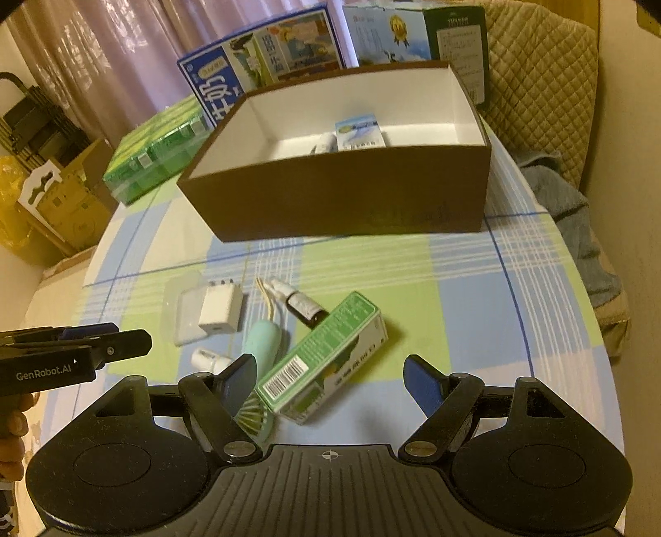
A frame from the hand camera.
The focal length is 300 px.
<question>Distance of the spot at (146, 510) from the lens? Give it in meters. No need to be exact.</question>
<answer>Around 0.03 m.</answer>
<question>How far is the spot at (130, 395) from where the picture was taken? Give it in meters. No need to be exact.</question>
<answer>Somewhere near 0.07 m.</answer>
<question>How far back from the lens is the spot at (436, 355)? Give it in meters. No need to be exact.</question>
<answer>Close to 0.26 m.</answer>
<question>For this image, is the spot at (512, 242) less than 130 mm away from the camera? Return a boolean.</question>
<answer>false</answer>
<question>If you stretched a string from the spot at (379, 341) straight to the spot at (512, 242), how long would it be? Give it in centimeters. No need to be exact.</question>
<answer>Somewhere around 19 cm.</answer>
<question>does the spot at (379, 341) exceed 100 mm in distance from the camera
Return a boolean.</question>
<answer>true</answer>
